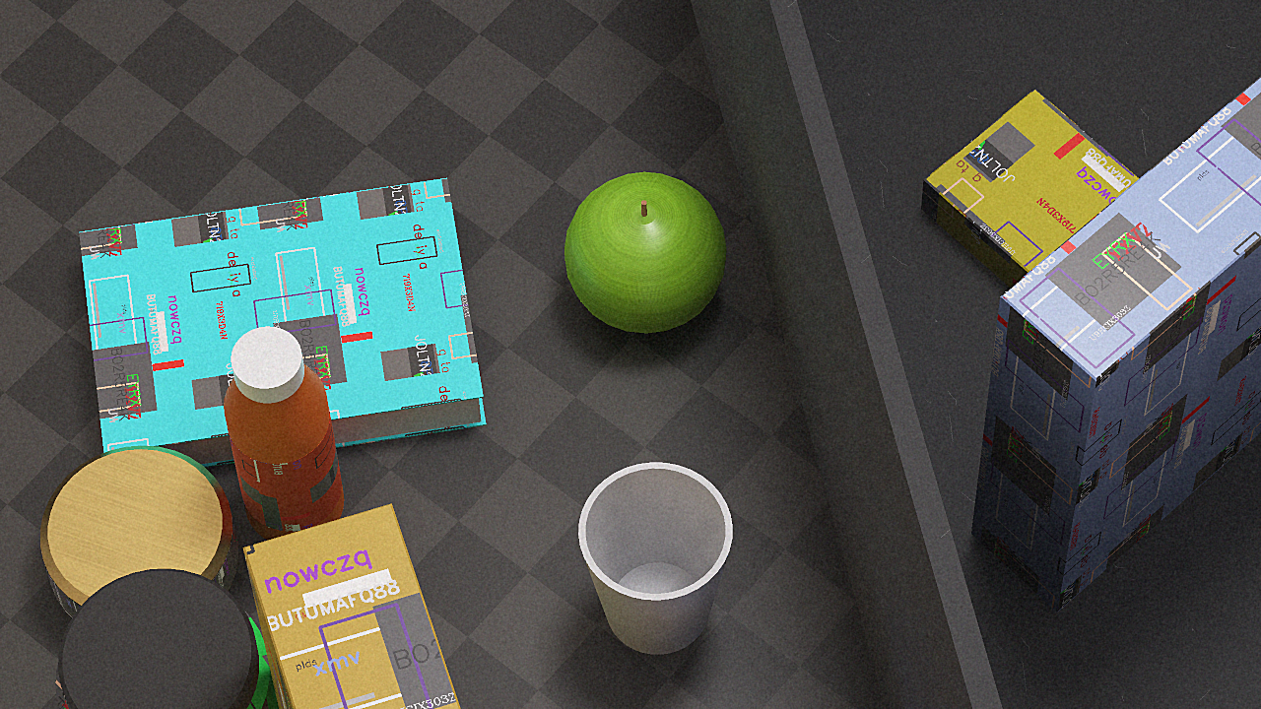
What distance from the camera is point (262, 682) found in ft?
5.547

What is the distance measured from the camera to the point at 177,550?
1815 mm

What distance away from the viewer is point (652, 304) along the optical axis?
1.858m

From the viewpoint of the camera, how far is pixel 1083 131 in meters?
1.918

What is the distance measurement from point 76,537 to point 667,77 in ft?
1.214

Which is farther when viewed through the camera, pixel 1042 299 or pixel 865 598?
pixel 865 598

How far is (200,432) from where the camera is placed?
1.852 metres

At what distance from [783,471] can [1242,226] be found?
11.18 inches

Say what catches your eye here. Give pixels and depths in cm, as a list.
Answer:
- cup (656, 552): 183.6 cm
- bottle (281, 436): 176.8 cm

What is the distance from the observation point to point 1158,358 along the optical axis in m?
1.681

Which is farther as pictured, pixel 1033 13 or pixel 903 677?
pixel 1033 13

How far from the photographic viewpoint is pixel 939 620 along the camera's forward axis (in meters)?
1.608

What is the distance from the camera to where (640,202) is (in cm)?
185.9

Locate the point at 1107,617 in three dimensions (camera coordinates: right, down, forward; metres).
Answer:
(0.211, 0.116, 1.827)

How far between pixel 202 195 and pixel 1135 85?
1.457 ft

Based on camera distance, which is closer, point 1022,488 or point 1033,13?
point 1022,488

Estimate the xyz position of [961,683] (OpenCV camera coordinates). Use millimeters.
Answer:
(127, 126, 1586)

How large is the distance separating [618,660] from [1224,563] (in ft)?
0.895
